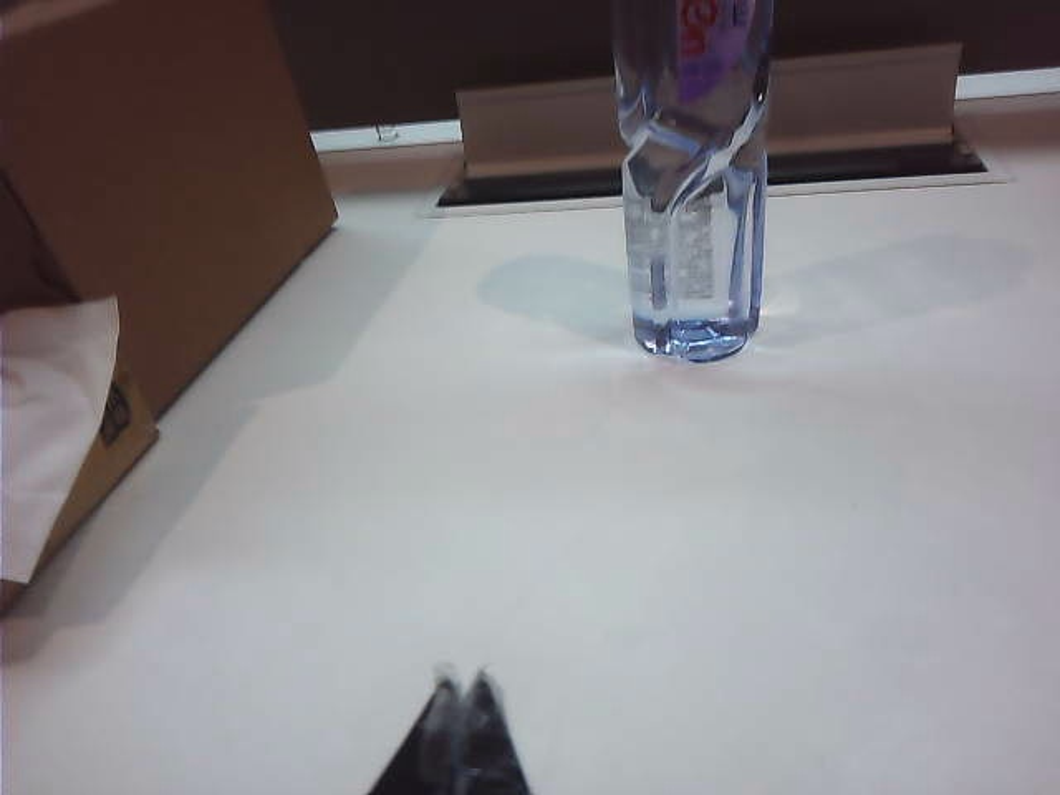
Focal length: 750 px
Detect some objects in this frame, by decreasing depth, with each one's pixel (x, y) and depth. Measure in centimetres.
1. brown cardboard box: [158, 156], 37.8 cm
2. white paper napkin: [57, 365], 31.7 cm
3. clear plastic water bottle: [693, 75], 28.2 cm

